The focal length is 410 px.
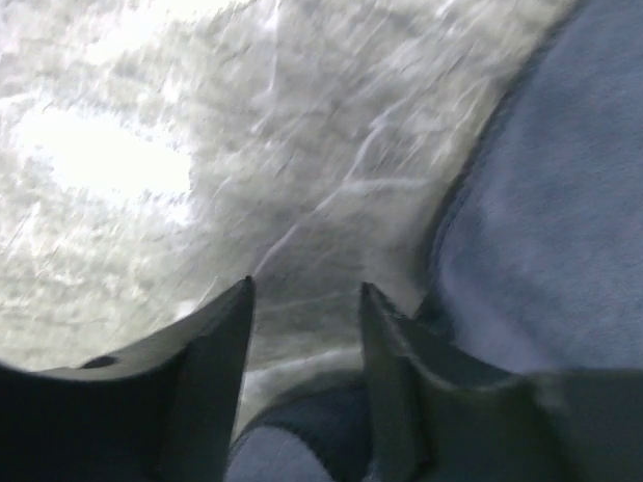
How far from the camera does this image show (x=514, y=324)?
0.576ft

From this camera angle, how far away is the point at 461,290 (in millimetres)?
162

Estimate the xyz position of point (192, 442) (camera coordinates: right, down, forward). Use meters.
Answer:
(-0.027, 0.042, 0.084)

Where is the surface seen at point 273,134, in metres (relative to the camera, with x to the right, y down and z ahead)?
(-0.015, -0.034, 0.130)

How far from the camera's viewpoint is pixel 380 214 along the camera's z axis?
0.146 meters

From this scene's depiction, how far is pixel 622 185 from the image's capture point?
15.2 centimetres

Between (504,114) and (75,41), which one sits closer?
(75,41)

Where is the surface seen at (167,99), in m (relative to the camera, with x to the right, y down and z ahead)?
(-0.046, -0.043, 0.121)

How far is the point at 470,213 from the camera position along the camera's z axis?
0.149 metres

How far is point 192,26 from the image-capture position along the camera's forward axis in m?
0.114

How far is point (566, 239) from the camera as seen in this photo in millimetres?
160

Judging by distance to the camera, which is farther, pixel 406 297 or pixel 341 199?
pixel 406 297

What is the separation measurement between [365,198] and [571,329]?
11.8 centimetres

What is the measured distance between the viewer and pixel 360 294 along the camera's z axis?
0.486 feet

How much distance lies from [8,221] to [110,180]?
0.122ft

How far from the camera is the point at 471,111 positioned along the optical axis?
0.134 metres

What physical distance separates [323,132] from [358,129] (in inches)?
0.45

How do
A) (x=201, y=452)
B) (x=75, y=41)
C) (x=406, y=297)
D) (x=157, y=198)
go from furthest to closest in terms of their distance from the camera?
(x=406, y=297)
(x=157, y=198)
(x=75, y=41)
(x=201, y=452)

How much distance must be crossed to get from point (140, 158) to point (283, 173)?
0.148 ft

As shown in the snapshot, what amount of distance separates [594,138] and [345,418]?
139mm

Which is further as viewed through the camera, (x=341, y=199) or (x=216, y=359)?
(x=341, y=199)

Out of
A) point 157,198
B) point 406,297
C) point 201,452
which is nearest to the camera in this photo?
point 201,452
